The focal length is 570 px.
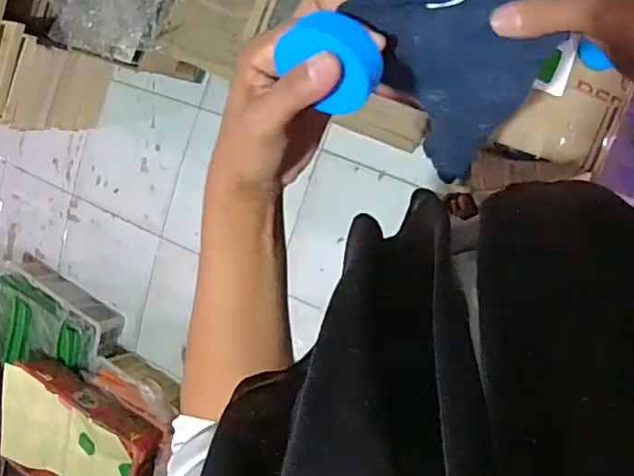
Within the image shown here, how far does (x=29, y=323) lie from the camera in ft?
5.315

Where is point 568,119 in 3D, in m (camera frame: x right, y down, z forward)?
(0.313, -0.155, 0.651)

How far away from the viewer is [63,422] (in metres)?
1.509

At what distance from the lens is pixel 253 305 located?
1.192ft

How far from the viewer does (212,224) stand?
347mm

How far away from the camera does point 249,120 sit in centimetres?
29.3

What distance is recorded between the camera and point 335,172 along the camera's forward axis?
1510mm

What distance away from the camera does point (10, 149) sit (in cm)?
195.5

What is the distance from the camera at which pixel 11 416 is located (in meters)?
1.496

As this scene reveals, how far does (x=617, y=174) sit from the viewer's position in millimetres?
886
